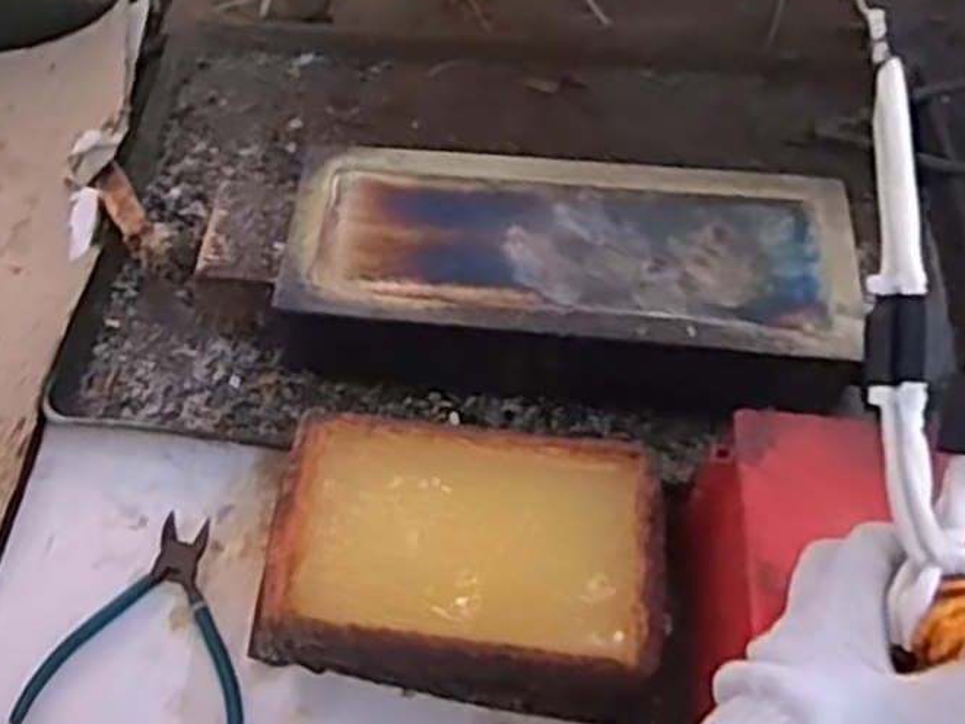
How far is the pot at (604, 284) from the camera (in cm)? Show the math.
Opposite edges: (282, 254), (862, 296)
Real span ≈ 37.2 cm
Apparent span = √((862 - 282)² + (296 - 254)²) = 582 px
Focal length ≈ 1070 px
Distance = focal length × real span / apparent span = 1070 × 37.2 / 582 = 68.4 cm
